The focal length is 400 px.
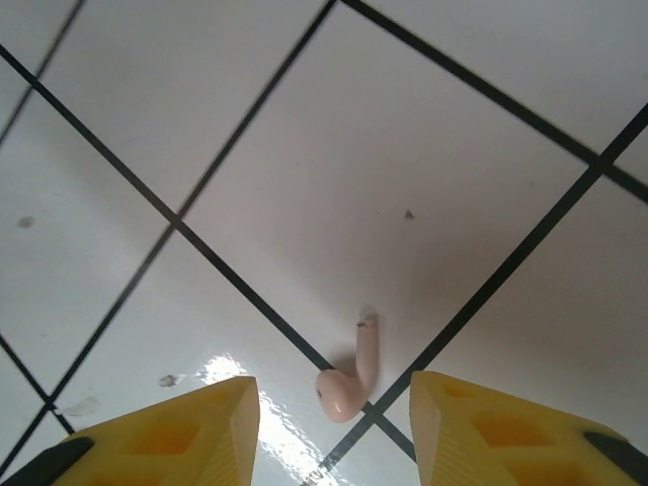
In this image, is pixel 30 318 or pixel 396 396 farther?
pixel 30 318

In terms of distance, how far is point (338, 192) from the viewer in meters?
0.134

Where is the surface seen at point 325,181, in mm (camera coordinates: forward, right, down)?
(135, 1, -22)

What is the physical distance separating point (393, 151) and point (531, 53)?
4.8cm

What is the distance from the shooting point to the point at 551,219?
115mm

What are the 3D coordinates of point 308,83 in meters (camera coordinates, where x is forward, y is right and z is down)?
(0.138, -0.005, -0.057)

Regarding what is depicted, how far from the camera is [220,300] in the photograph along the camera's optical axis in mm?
146

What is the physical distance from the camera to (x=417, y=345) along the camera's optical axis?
12.5 cm

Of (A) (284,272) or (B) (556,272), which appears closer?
(B) (556,272)

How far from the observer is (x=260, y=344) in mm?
141

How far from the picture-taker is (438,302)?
12.3 centimetres

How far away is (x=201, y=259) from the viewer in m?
0.149

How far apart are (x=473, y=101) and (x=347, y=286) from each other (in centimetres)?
6.9

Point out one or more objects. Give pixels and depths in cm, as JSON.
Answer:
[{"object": "loose earbud", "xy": [346, 387], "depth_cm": 12.7}]

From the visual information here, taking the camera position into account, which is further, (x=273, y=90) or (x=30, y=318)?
(x=30, y=318)

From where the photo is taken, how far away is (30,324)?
17.5 cm

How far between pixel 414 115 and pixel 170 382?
130mm

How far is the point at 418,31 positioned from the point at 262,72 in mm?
55
